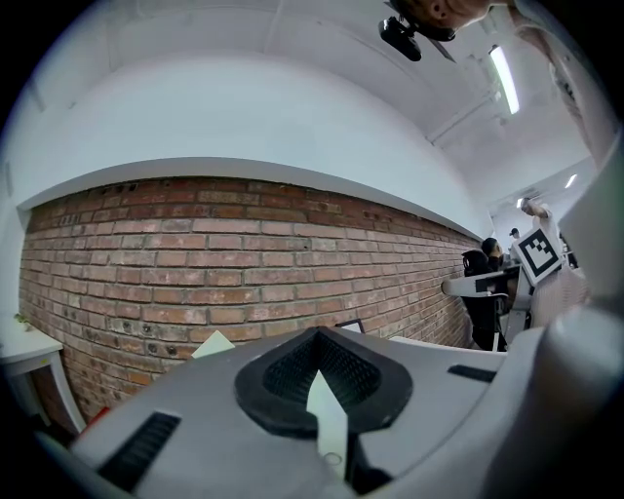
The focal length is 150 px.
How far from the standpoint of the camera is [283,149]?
450 mm

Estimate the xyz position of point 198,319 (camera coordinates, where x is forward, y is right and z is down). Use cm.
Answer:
(35.6, -35.8, 20.9)

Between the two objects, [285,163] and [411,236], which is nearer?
[285,163]

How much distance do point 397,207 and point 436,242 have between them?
0.602 meters

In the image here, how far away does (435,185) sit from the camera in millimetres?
973

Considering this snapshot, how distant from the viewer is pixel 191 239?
0.402 metres

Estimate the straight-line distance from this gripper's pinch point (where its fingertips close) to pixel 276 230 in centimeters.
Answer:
46.0

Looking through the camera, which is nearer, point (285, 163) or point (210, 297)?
point (210, 297)

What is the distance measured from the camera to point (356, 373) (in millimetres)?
64

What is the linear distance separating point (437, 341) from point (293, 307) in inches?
42.40

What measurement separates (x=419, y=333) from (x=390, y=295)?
369 millimetres

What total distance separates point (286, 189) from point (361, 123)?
71.3cm

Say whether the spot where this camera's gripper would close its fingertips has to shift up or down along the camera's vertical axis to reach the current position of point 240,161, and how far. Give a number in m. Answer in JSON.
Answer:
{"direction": "up", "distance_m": 0.338}

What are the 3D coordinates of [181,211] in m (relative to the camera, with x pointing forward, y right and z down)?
(0.403, -0.471, -0.142)

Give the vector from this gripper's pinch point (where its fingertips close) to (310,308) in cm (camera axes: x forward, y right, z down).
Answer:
(39.3, -2.5, 15.2)

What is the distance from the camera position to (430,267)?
2.876ft

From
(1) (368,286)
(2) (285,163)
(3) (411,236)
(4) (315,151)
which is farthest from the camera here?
(3) (411,236)

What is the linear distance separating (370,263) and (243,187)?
0.639 meters

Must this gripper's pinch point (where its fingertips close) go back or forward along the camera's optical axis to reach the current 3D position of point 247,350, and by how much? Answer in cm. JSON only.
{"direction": "back", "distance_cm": 4.0}

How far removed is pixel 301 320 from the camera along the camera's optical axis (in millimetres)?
481

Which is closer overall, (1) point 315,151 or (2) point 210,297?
(2) point 210,297

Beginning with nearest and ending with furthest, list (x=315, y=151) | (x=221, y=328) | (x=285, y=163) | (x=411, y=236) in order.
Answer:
(x=221, y=328), (x=285, y=163), (x=315, y=151), (x=411, y=236)

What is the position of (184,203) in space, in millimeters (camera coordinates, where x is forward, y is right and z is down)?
(411, -469, -173)

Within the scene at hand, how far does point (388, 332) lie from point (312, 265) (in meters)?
0.499

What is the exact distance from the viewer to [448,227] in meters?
1.224

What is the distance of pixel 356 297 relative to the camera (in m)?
0.587

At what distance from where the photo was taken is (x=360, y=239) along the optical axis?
0.671 metres
